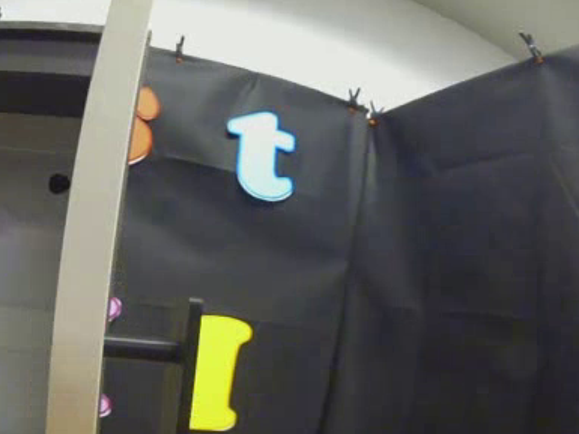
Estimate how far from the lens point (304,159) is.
Somewhere near 1197 millimetres.
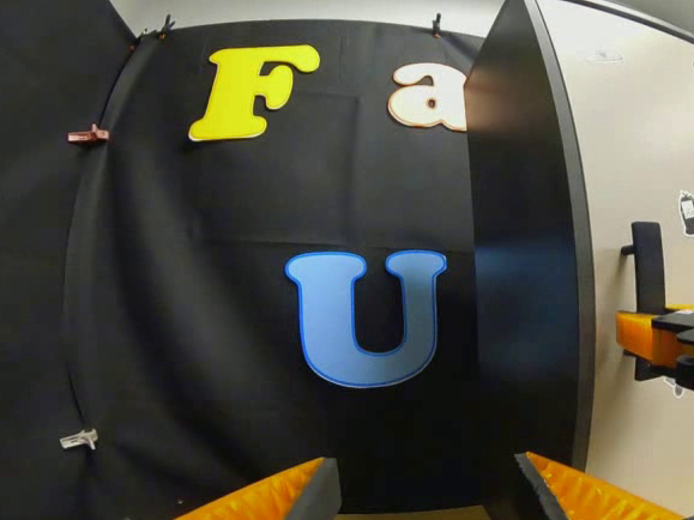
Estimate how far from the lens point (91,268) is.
Somewhere near 733 millimetres.
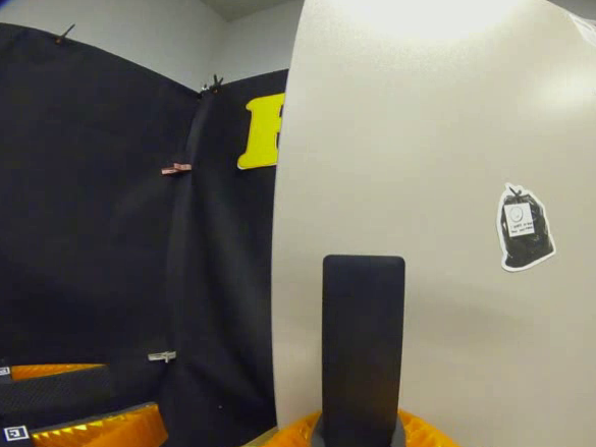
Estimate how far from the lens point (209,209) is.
Somewhere near 1003 millimetres.
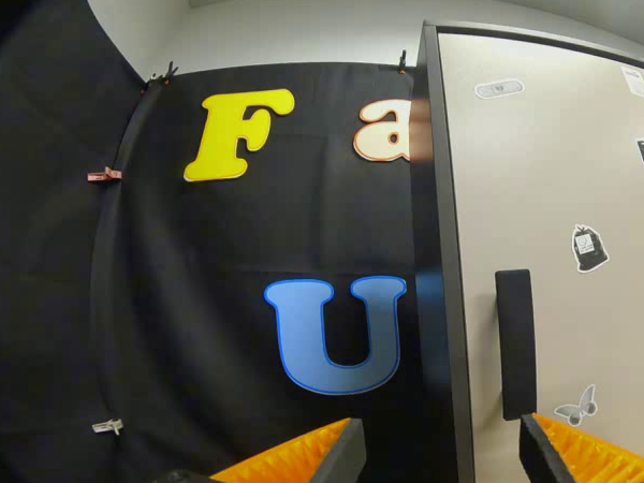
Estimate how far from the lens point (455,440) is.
Somewhere near 245 millimetres.
